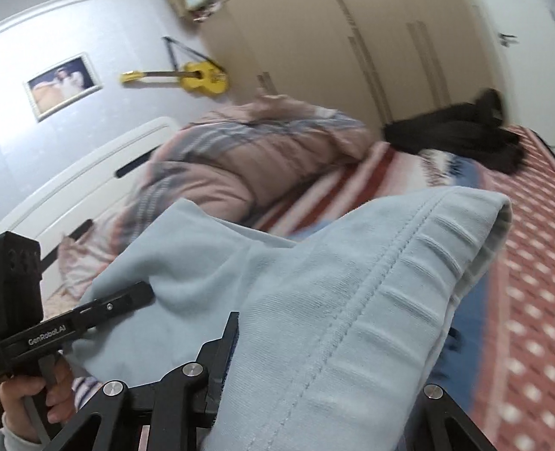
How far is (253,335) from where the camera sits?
7.9 centimetres

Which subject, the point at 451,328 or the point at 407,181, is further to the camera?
the point at 407,181

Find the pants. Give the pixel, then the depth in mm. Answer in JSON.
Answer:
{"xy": [340, 314], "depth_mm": 69}

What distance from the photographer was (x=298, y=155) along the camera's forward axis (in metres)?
0.876

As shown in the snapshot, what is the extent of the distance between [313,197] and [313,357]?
2.666 feet

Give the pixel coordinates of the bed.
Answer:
(554, 305)

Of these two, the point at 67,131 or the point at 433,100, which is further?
the point at 433,100

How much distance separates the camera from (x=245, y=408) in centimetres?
5.7

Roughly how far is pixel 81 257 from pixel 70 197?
20.01 inches

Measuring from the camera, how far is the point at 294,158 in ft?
2.879

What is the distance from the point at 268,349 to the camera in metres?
0.072

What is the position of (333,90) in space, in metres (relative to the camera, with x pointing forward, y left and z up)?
(1.732, -0.408, 0.996)

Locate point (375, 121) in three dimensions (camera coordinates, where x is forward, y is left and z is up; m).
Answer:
(1.706, -0.696, 0.755)

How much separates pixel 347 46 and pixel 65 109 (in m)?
1.879

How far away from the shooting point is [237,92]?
2.160 meters

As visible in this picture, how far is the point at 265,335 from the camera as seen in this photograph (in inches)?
3.00

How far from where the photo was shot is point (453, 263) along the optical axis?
0.258 ft

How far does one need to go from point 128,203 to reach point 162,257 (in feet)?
2.737

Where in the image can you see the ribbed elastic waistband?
(417,279)

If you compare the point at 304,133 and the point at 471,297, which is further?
the point at 304,133
